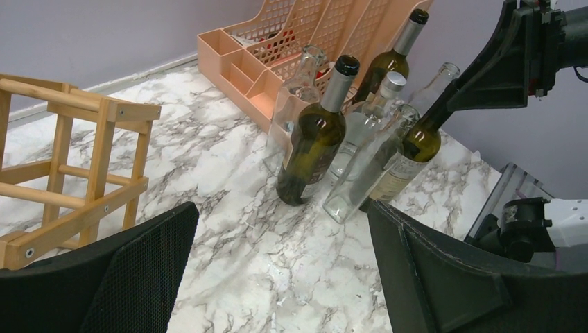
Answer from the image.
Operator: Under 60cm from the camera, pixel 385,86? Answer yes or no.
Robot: Yes.
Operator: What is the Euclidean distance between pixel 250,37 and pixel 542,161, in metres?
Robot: About 0.777m.
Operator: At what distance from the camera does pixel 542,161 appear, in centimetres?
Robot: About 71.9cm.
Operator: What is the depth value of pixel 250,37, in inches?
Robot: About 29.6in.
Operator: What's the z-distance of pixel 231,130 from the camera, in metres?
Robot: About 0.628m.
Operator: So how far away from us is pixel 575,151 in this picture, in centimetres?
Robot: About 66.6cm.
